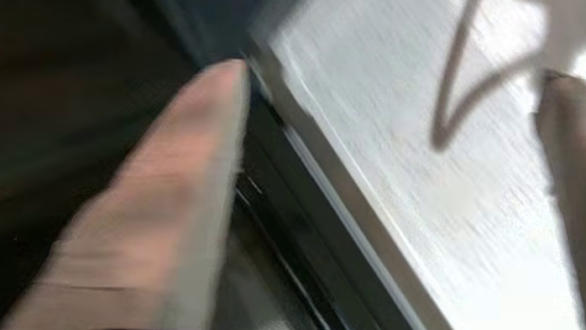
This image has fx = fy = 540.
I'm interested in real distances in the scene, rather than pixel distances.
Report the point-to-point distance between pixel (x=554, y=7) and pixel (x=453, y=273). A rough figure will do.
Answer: 16 cm
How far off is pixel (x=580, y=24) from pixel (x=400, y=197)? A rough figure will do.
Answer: 14 cm
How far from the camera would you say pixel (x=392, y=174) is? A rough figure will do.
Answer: 30 cm
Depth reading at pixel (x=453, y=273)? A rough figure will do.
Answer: 30 cm
